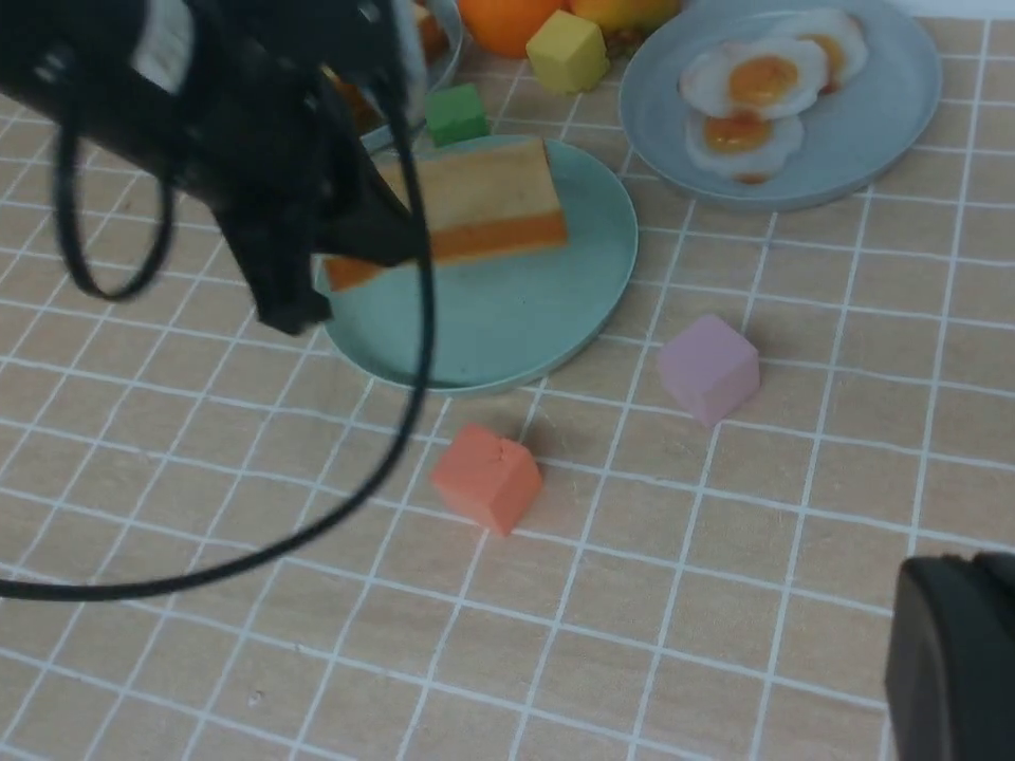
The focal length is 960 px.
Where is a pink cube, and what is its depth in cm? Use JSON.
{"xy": [708, 357], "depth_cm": 45.8}
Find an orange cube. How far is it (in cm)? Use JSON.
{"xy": [487, 477], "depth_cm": 44.5}
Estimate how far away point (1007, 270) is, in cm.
49.4
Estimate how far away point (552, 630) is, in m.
0.436
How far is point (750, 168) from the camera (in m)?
0.554
